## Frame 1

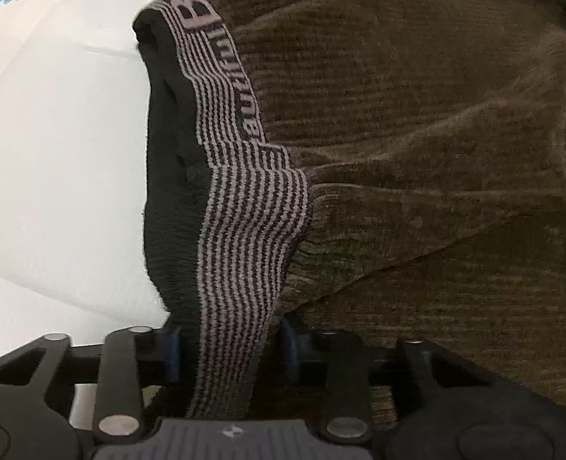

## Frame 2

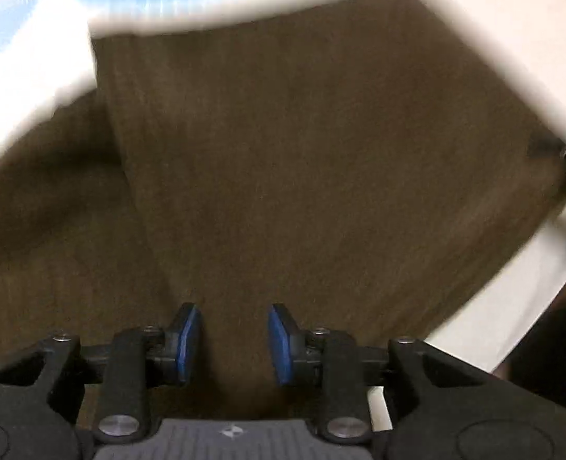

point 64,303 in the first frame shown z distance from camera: 0.159m
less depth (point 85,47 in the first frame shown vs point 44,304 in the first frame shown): point 44,304 in the first frame shown
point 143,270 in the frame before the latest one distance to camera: 0.171m
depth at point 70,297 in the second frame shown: 0.192m
